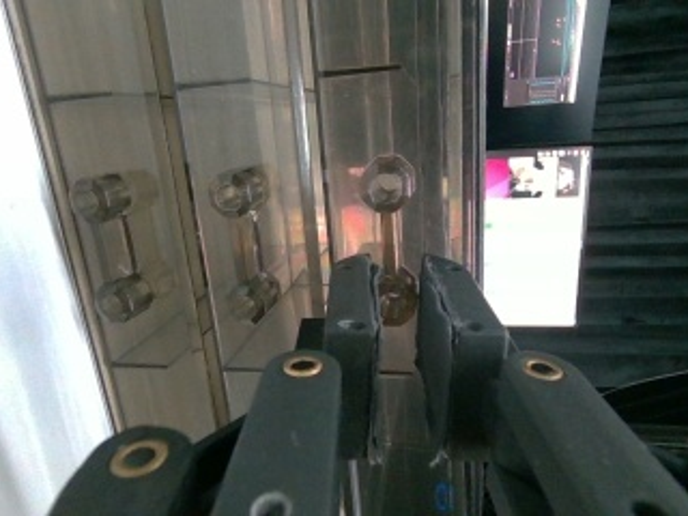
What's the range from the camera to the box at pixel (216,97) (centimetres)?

Around 10.3 cm.

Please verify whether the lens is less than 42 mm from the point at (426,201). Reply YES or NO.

NO

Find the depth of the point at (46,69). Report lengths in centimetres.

Its depth is about 10.7 cm.

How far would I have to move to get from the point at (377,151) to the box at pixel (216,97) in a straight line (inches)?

I get 1.7 in.

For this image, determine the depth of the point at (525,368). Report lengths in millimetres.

The depth is 68 mm.

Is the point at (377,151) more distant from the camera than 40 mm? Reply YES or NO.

YES

